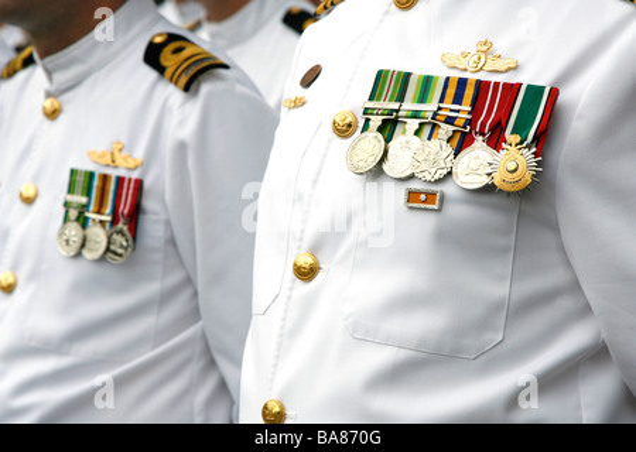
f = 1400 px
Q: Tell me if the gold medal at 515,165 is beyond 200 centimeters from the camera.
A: no
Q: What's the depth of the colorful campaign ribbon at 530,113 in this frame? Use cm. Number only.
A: 117
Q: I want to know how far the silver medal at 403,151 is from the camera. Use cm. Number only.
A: 123
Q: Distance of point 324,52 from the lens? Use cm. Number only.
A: 137
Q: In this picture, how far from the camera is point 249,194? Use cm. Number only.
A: 163
